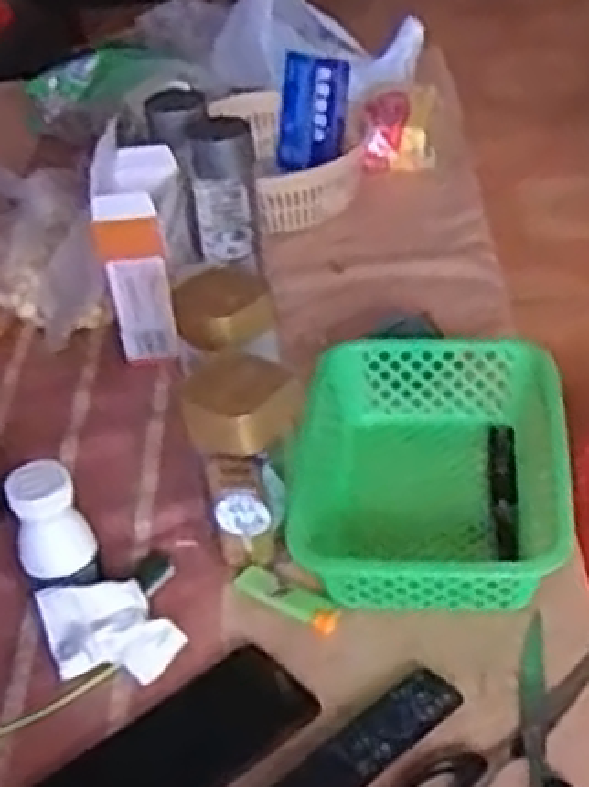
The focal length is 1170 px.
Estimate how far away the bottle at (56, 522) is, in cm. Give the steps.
Edge pixels: (37, 459), (65, 583)
Physical size ~ 8.1 cm
Apparent size = sqrt((65 - 37)**2 + (583 - 459)**2) = 127 px
Depth = focal length * physical size / apparent size = 1170 * 8.1 / 127 = 74.6 cm
